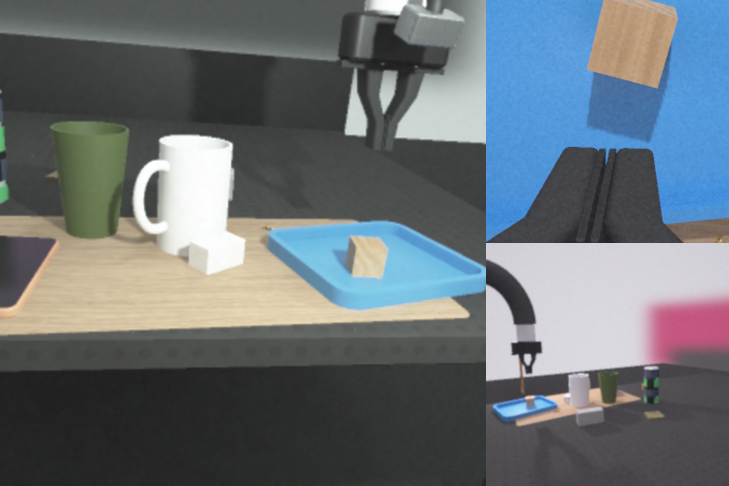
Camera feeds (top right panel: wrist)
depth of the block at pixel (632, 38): 18.5 cm
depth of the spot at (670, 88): 22.4 cm
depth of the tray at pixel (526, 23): 21.9 cm
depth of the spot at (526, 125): 23.9 cm
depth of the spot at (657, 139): 23.5 cm
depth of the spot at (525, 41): 22.3 cm
